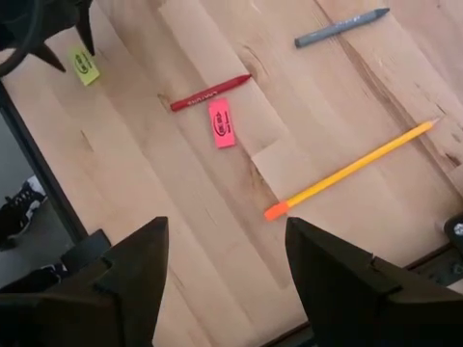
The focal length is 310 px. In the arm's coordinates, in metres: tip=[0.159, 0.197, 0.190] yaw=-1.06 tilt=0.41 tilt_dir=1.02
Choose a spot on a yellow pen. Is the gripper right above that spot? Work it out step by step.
Yellow pen: pixel (279, 210)
Spot straight below the gripper: (255, 193)
Gap right in the image ≈ 0.023 m
Gap up in the image ≈ -0.015 m
Image right, in the arm's axes = (cos(yaw), sin(yaw)) = (cos(-1.06), sin(-1.06)) = (0.489, -0.872)
Image up, in the arm's axes = (-sin(yaw), cos(yaw)) = (0.872, 0.489)
Move = gap right · image right + gap up · image up = 0.023 · (0.489, -0.872) + (-0.015) · (0.872, 0.489) = (-0.002, -0.027) m
Goal = tip + move = (0.159, 0.197) + (-0.002, -0.027) = (0.157, 0.170) m
Length of the move = √((-0.002)² + (-0.027)²) = 0.027 m
Lined up (within 0.02 m)? 0.027 ≥ 0.02, so no
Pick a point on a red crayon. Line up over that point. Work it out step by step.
Red crayon: pixel (238, 81)
Spot straight below the gripper: (255, 193)
Gap right in the image ≈ -0.016 m
Gap up in the image ≈ 0.113 m
Image right, in the arm's axes = (cos(yaw), sin(yaw)) = (cos(-1.06), sin(-1.06)) = (0.489, -0.872)
Image up, in the arm's axes = (-sin(yaw), cos(yaw)) = (0.872, 0.489)
Move = gap right · image right + gap up · image up = -0.016 · (0.489, -0.872) + 0.113 · (0.872, 0.489) = (0.091, 0.069) m
Goal = tip + move = (0.159, 0.197) + (0.091, 0.069) = (0.250, 0.266) m
Length of the move = √(0.091² + 0.069²) = 0.114 m
Lined up before moving (within 0.02 m)? 0.114 ≥ 0.02, so no
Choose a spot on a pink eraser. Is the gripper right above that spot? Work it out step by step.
Pink eraser: pixel (219, 105)
Spot straight below the gripper: (255, 193)
Gap right in the image ≈ -0.036 m
Gap up in the image ≈ 0.090 m
Image right, in the arm's axes = (cos(yaw), sin(yaw)) = (cos(-1.06), sin(-1.06)) = (0.489, -0.872)
Image up, in the arm's axes = (-sin(yaw), cos(yaw)) = (0.872, 0.489)
Move = gap right · image right + gap up · image up = -0.036 · (0.489, -0.872) + 0.090 · (0.872, 0.489) = (0.061, 0.075) m
Goal = tip + move = (0.159, 0.197) + (0.061, 0.075) = (0.220, 0.272) m
Length of the move = √(0.061² + 0.075²) = 0.097 m
Lined up (within 0.02 m)? 0.097 ≥ 0.02, so no
